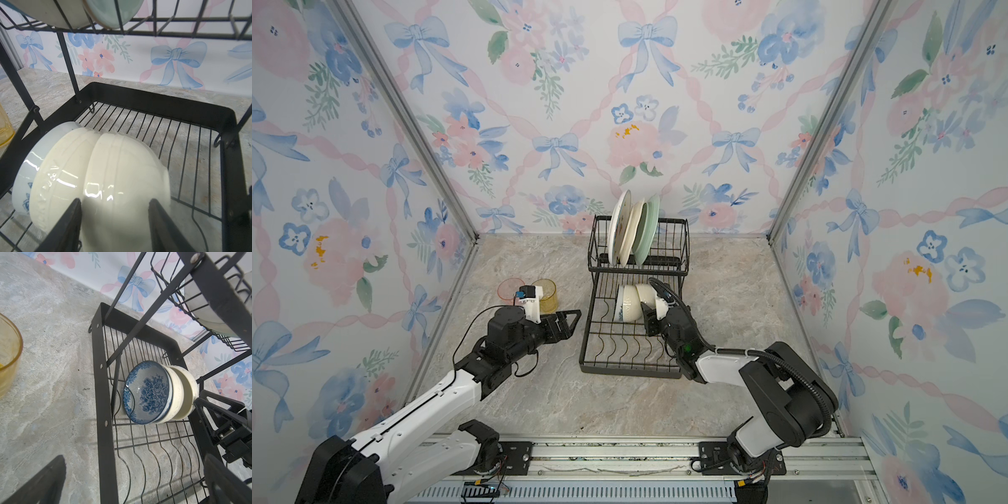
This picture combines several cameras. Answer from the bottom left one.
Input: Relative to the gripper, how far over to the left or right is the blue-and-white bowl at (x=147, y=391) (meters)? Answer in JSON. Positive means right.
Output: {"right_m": 0.030}
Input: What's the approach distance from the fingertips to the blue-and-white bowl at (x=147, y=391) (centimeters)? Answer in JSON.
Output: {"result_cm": 20.8}
